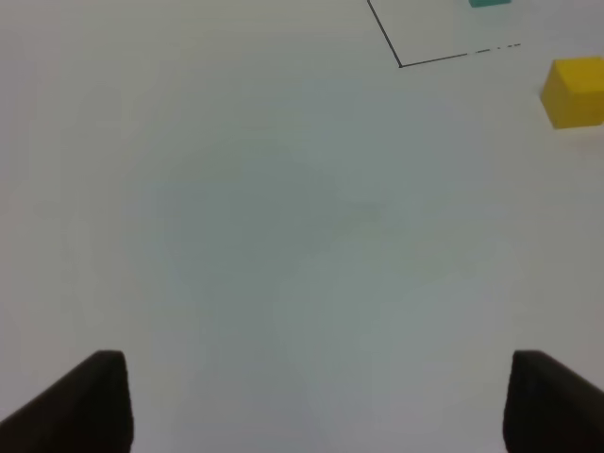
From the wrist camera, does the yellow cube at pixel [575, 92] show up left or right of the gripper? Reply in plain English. My answer: right.
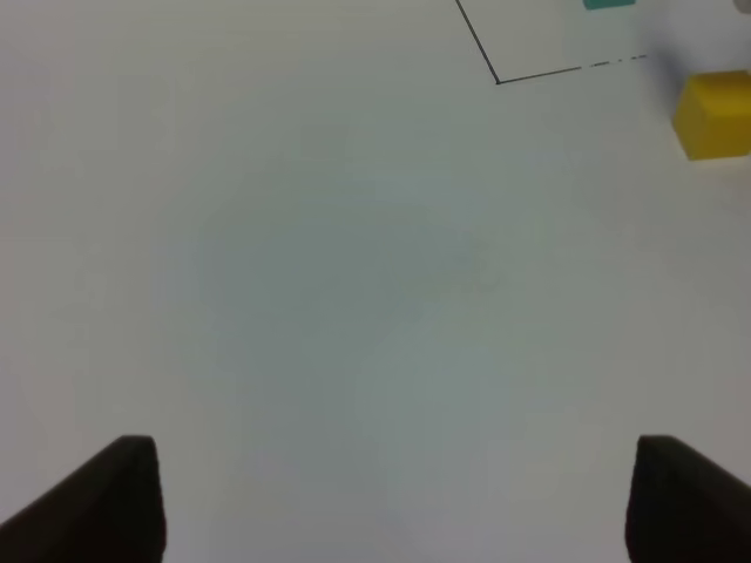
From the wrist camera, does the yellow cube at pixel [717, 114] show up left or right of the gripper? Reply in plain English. My answer: right.
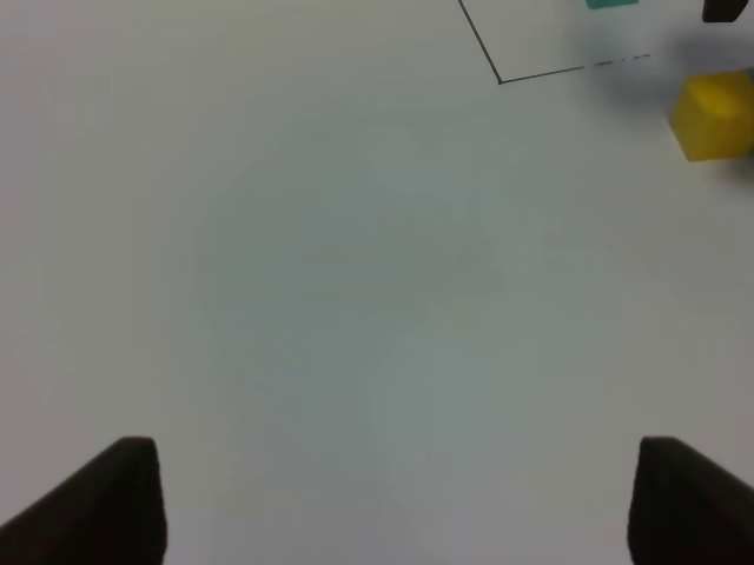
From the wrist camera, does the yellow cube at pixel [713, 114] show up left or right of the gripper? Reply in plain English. My answer: right.
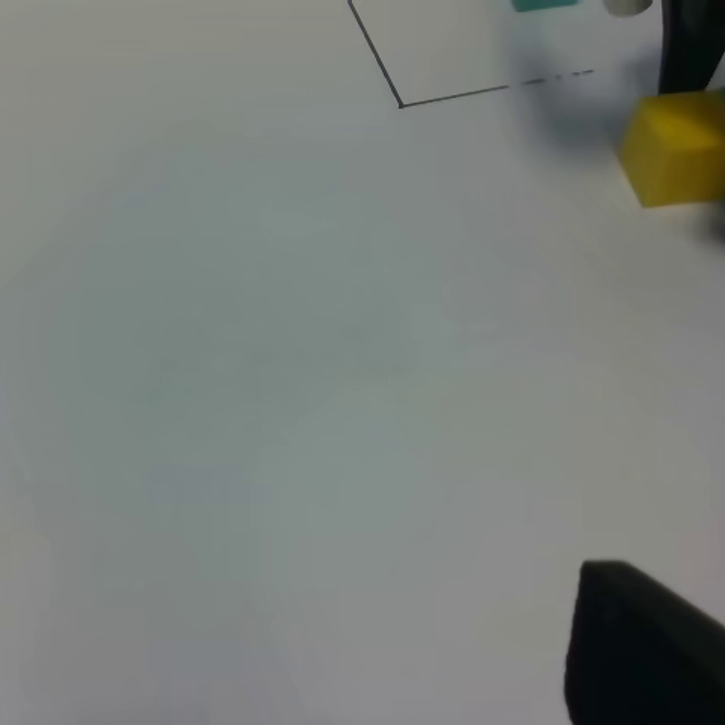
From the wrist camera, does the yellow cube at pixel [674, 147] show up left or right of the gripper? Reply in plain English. My answer: right.
